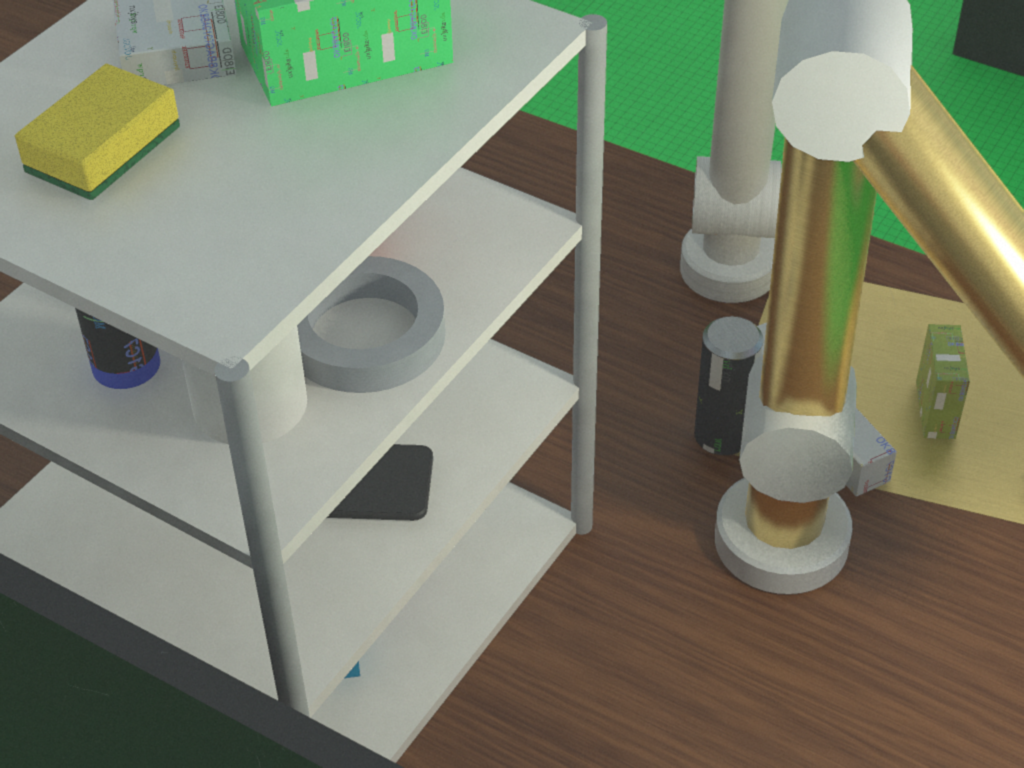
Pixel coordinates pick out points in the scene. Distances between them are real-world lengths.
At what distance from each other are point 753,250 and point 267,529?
827mm

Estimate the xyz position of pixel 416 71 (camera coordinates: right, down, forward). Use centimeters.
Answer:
(-6.2, -20.4, 114.9)

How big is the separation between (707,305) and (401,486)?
0.526m

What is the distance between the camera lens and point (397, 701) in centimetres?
142.8

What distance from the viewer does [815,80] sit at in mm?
1141

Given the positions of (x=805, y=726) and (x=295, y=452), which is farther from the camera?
(x=805, y=726)

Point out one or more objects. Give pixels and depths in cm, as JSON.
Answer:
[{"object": "sponge", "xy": [98, 131], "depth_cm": 106.2}]

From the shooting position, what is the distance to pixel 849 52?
3.680 feet

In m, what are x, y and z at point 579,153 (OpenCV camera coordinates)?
(0.048, -0.165, 1.260)

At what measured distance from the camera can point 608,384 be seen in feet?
5.546

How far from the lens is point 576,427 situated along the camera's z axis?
1.466m

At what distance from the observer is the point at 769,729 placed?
1420mm

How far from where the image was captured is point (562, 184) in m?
1.899

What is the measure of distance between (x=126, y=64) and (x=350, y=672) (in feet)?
1.812

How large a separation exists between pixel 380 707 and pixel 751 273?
0.598 m

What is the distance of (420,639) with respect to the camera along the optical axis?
1470 millimetres

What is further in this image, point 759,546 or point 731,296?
point 731,296

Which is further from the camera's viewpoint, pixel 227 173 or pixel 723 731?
pixel 723 731
